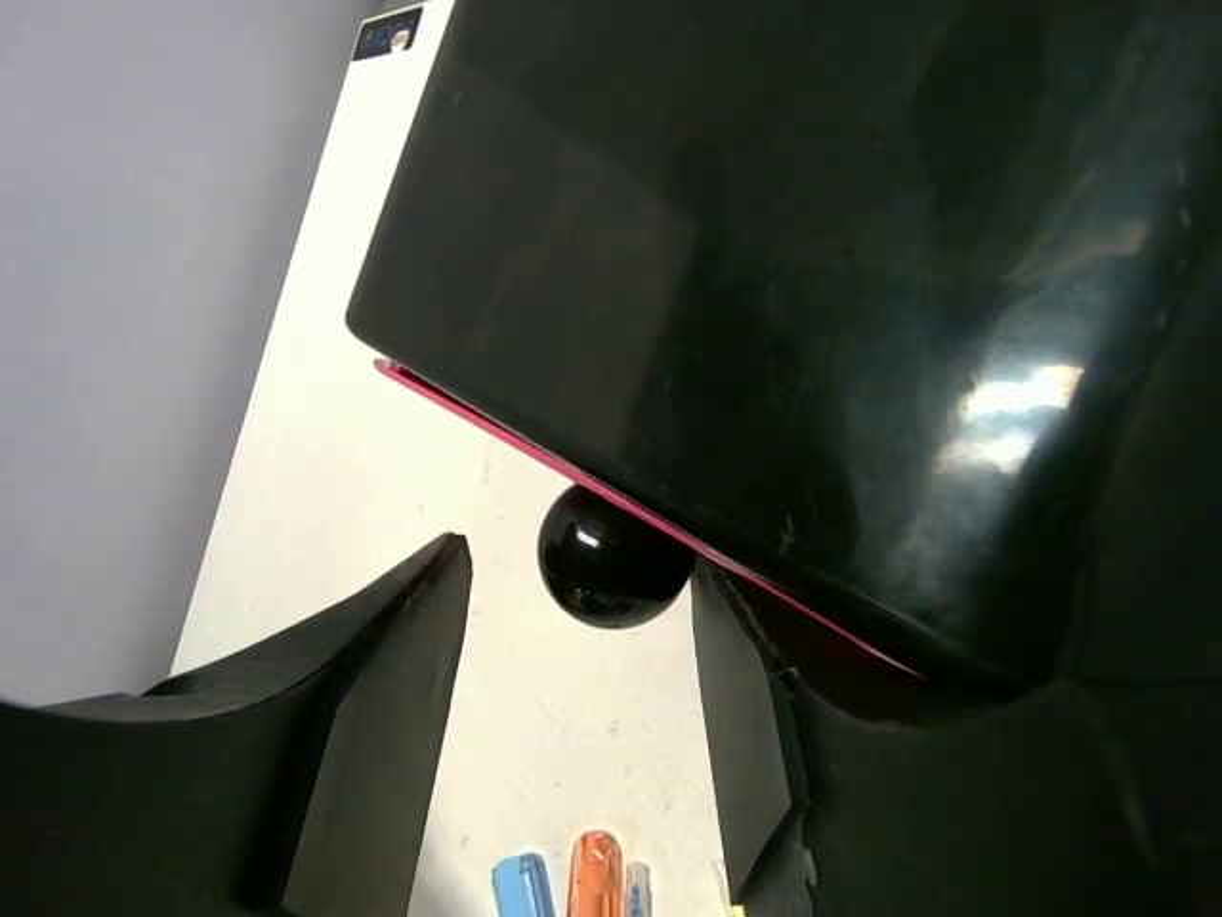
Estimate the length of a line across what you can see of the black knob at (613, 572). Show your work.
Actual size ≈ 2.7 cm
Opposite edges: (541, 531), (669, 604)
Size in the image = √((669 − 541)² + (604 − 531)²) = 147 px
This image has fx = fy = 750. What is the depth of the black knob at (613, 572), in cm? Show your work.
Distance from the camera = focal length × actual size ÷ size in the image = 750 × 2.7 ÷ 147 = 13.8 cm
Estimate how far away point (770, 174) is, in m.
0.097
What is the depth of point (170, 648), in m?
0.756
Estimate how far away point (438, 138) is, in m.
0.156
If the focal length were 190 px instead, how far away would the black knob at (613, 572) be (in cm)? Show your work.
Distance from the camera = focal length × actual size ÷ size in the image = 190 × 2.7 ÷ 147 = 3.5 cm
